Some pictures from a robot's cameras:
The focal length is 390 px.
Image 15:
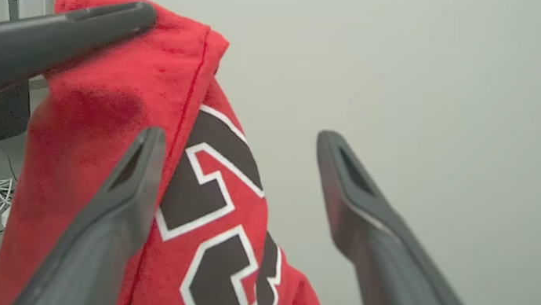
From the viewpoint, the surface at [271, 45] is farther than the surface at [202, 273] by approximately 55 cm.
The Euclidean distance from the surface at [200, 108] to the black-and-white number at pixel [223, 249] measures 5 cm.
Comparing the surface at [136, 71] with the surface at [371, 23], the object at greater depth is the surface at [371, 23].
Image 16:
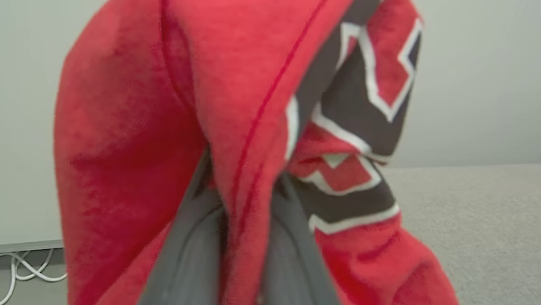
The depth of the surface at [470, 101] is 89 cm.
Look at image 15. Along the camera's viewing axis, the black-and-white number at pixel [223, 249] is 12 cm out.
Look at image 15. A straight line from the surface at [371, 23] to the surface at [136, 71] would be 55 cm long.
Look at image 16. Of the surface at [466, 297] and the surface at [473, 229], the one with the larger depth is the surface at [473, 229].
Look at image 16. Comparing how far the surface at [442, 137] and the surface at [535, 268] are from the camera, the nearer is the surface at [535, 268].
